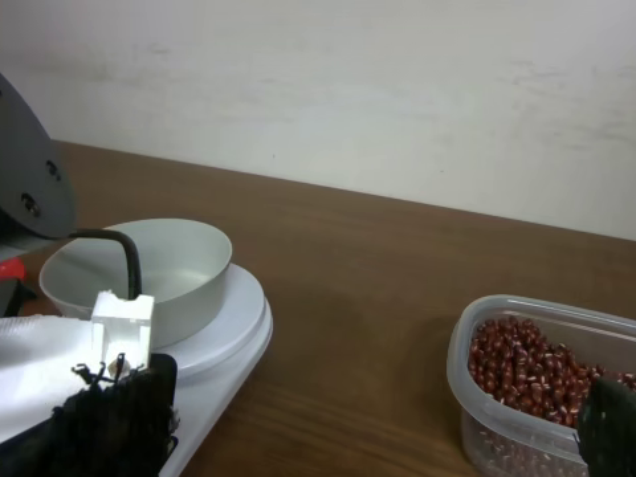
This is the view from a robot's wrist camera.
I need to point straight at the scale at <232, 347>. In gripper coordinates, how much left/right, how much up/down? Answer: 10.5 centimeters to the left / 12.5 centimeters down
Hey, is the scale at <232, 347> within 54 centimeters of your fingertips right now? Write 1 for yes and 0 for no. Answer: 1
